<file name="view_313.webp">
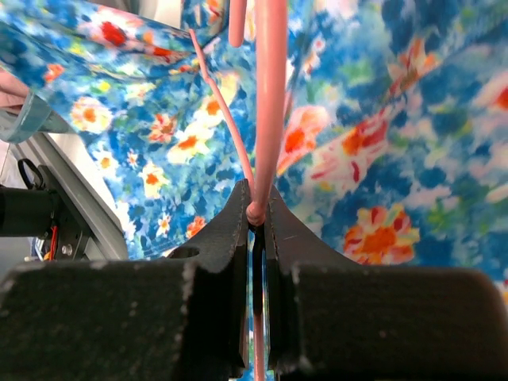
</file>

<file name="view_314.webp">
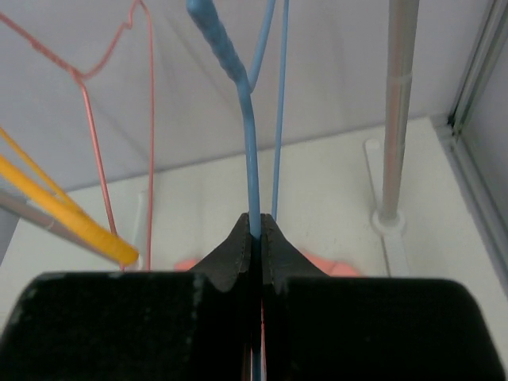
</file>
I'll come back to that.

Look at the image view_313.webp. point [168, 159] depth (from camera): 26 centimeters
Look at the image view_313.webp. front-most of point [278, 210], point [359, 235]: Point [278, 210]
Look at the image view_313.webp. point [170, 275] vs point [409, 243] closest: Point [170, 275]
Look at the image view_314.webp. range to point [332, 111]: 64 centimeters
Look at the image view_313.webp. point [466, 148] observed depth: 15 centimeters
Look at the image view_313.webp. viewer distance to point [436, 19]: 17 centimeters
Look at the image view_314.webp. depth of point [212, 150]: 72 centimeters
